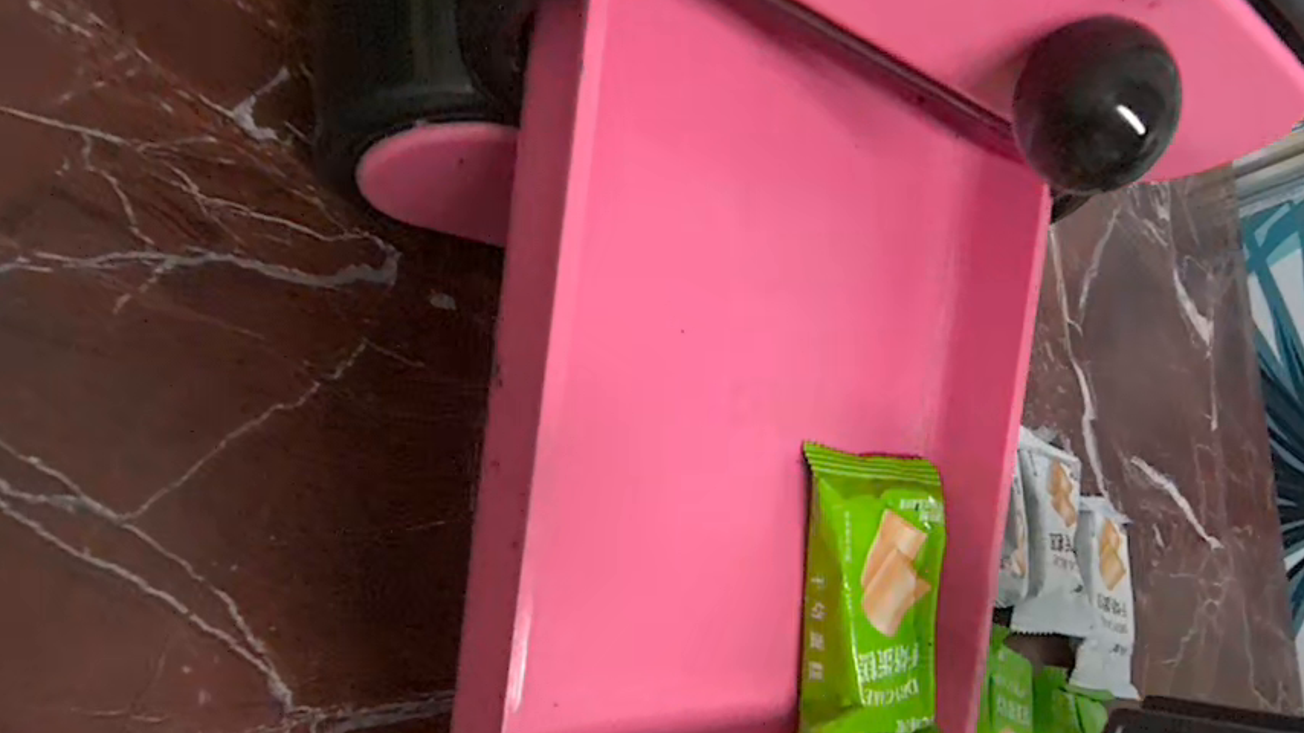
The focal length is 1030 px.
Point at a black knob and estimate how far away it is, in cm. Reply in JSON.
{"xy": [1094, 77], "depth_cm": 19.2}
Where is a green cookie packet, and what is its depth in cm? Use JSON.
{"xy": [880, 497], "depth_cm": 28.8}
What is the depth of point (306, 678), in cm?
22.6
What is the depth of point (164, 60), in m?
0.229
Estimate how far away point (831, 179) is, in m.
0.274
